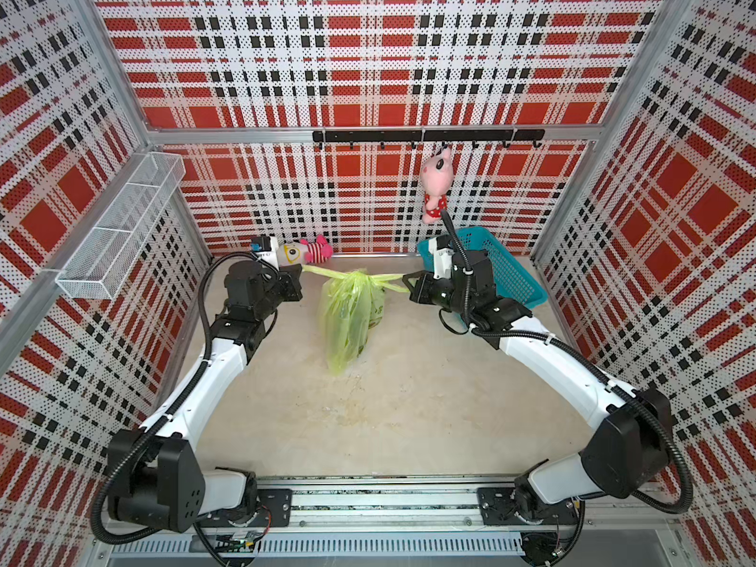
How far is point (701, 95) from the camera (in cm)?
67.6
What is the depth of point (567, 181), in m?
1.045
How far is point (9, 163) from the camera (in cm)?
57.2
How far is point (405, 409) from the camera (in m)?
0.900
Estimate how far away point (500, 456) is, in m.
0.828
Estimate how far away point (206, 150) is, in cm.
96.6
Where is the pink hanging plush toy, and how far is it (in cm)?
(436, 171), 92.9 cm
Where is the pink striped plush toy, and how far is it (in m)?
(317, 253), 1.166 m
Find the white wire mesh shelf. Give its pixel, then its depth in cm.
(97, 270), 69.5 cm
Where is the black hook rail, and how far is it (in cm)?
(506, 137), 90.5 cm
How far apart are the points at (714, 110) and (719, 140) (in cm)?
6.2
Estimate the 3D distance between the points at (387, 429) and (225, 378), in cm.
47.2
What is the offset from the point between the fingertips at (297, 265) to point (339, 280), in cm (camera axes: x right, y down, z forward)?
9.6, 3.3, 0.6
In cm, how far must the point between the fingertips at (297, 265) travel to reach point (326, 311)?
12.9
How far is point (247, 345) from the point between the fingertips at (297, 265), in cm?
27.0
